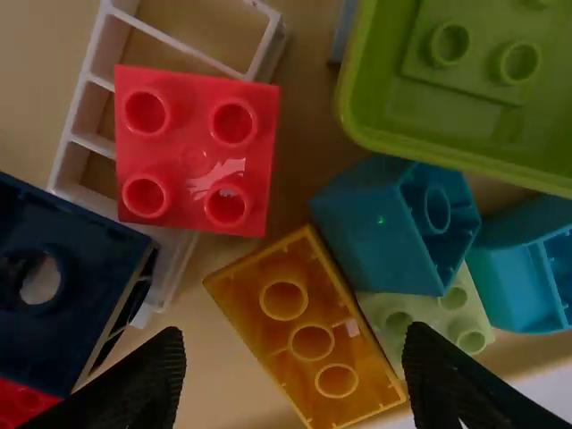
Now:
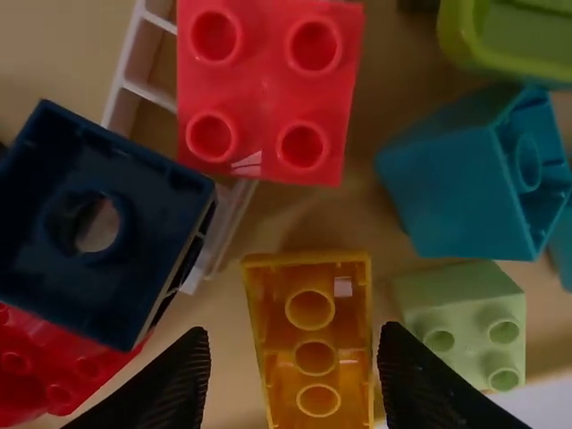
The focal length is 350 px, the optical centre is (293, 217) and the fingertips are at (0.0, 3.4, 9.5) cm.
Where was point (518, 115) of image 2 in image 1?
[426, 169]
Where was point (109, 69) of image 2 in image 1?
[60, 120]
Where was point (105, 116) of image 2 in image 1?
[54, 165]
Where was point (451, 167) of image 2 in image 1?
[368, 216]
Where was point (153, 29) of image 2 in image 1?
[99, 90]
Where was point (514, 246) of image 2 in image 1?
[425, 282]
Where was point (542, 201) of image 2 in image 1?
[451, 240]
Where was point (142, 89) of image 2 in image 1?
[90, 143]
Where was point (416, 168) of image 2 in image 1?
[340, 215]
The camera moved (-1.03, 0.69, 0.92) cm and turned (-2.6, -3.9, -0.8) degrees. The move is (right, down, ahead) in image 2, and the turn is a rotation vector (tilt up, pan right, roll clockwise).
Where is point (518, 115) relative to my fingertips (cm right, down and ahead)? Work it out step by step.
In image 1: (426, 169)
Lens distortion: small
With the camera's turn undone = (426, 169) rotated by (2.6, 3.9, 0.8) degrees = (456, 153)
Disparity in x = 456 - 518 = -62 px
Pixels from centre = 456 - 293 = 163 px
Depth = (focal length × move right - pixels from centre × move ahead) / disparity = (350 × (-1.03) - 163 × 0.92) / (-62) = (-360.5 - 149.96) / (-62) = -510.46 / (-62) = 8.2 cm
Right of the camera = (x - centre x) × depth / focal length = (518 - 293) × 8.2 / 350 = 5.3 cm
Down from the camera = (y - centre y) × depth / focal length = (115 - 217) × 8.2 / 350 = -2.4 cm
From the fingertips = (right, down, depth) - fingertips = (5.3, -2.4, 8.2) - (0.0, 3.4, 9.5) = (5.3, -5.8, -1.3) cm
If I closed now, would that point be between the fingertips? no
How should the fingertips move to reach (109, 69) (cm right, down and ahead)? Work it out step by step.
In image 1: (60, 120)
Lens distortion: small
With the camera's turn undone = (60, 120) rotated by (2.6, 3.9, 0.8) degrees = (92, 104)
Disparity in y = 104 - 69 = 35 px
Pixels from centre = 104 - 217 = -113 px
Depth = (focal length × move down - pixels from centre × move ahead) / disparity = (350 × 0.69 - (-113) × 0.92) / 35 = (241.5 - (-103.96)) / 35 = 345.46 / 35 = 9.9 cm
Right of the camera = (x - centre x) × depth / focal length = (109 - 293) × 9.9 / 350 = -5.2 cm
Down from the camera = (y - centre y) × depth / focal length = (69 - 217) × 9.9 / 350 = -4.2 cm
From the fingertips = (right, down, depth) - fingertips = (-5.2, -4.2, 9.9) - (0.0, 3.4, 9.5) = (-5.2, -7.6, 0.4) cm
If I closed now, would that point be between the fingertips? no
